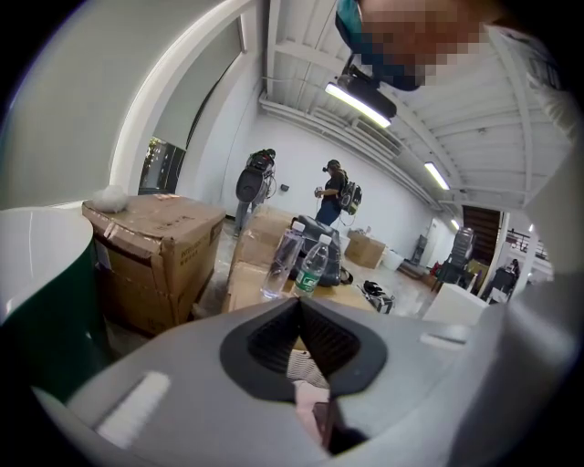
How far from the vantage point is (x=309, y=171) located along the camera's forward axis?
2.73 m

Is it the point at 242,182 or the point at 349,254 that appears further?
the point at 349,254

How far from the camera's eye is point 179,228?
385mm

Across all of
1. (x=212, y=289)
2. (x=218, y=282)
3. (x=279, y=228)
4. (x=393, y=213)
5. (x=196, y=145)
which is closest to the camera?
(x=279, y=228)

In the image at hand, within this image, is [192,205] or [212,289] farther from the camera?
[212,289]

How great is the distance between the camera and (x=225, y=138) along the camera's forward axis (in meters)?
1.53

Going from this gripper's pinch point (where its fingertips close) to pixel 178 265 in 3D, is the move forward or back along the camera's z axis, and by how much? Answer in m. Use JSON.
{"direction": "forward", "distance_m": 0.226}

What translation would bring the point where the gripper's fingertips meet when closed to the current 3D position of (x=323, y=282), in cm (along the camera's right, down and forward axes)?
(11.0, 14.8, 41.5)

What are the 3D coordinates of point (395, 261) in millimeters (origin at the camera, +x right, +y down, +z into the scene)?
(2764, 798, 3205)

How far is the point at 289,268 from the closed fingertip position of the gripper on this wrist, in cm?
26.0

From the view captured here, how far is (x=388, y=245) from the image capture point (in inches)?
135.68

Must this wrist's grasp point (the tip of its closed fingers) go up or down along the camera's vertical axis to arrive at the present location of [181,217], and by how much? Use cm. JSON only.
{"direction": "up", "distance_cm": 11.6}

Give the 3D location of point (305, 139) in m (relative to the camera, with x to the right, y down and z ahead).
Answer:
(0.236, -1.951, 2.551)

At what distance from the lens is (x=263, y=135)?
95.29 inches

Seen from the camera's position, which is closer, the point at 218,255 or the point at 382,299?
the point at 382,299

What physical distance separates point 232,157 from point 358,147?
2462mm

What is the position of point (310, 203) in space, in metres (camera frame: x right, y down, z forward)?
(0.358, -0.604, 2.881)

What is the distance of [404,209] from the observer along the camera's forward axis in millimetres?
3264

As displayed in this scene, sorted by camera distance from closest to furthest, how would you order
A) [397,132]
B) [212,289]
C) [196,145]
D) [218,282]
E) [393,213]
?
[212,289] → [218,282] → [196,145] → [397,132] → [393,213]

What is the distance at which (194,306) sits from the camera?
1.813 ft

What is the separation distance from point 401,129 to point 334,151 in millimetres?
1424

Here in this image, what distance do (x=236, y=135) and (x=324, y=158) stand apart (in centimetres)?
178.3

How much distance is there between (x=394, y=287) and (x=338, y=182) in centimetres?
208.6

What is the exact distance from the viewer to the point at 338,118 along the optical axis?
2.14 metres

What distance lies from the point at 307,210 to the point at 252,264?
2.50 meters

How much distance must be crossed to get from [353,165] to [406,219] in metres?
2.31

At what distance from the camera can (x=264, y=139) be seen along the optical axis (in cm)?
244.3
